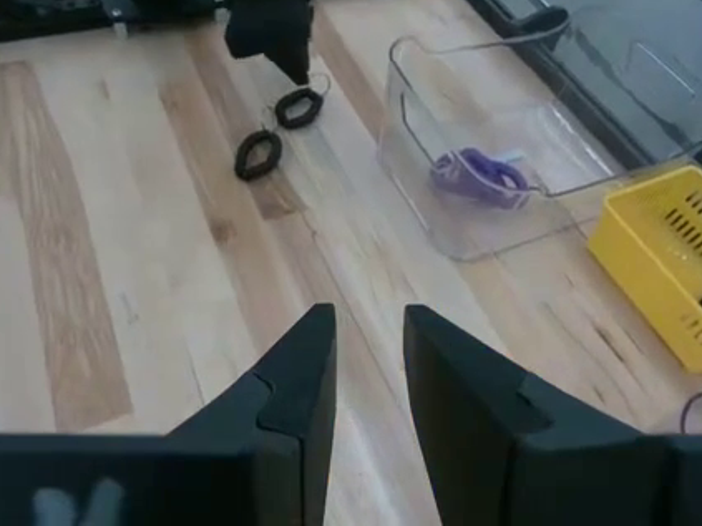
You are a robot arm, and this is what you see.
Question: Distance of the yellow basket near x=679, y=246 from the lens? Measure in centimeters. Answer in a sentence.
Answer: The yellow basket near x=679, y=246 is at a depth of 47.1 centimetres.

Question: Tell me the actual length of the purple keychain near x=473, y=176. Measure in centimeters. Answer in a sentence.
Answer: Physically, the purple keychain near x=473, y=176 is about 8.5 centimetres in length.

Question: What's the straight distance from the yellow basket near x=679, y=246 over to the black spring keychain near x=248, y=170? Measure in centimeters. Answer in a sentence.
Answer: Going straight from the yellow basket near x=679, y=246 to the black spring keychain near x=248, y=170 covers 38.3 centimetres.

Question: Would you mind estimating how wide the purple keychain near x=473, y=176 is? Measure in centimeters. Answer in a sentence.
Answer: In reality, the purple keychain near x=473, y=176 is 3.9 centimetres wide.

